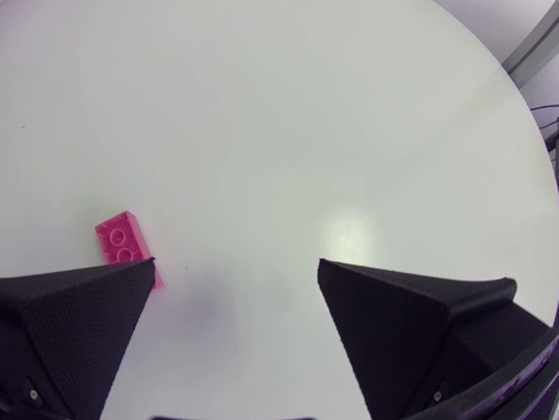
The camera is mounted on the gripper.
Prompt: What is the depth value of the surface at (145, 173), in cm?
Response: Close to 20.6 cm.

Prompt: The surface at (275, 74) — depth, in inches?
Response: The depth is 9.8 in.

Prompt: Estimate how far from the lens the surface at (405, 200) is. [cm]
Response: Roughly 23.8 cm from the viewpoint.

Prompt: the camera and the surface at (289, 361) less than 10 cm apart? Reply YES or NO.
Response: NO

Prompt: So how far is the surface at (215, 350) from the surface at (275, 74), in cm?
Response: It comes to 26.0 cm.

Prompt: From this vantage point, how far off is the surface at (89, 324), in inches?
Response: 2.3 in or so.

